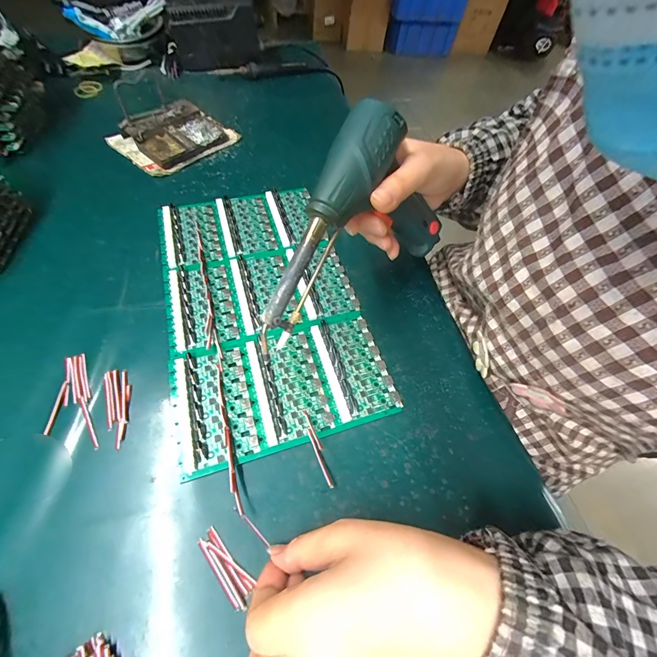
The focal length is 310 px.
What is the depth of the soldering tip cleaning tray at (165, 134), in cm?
46.0
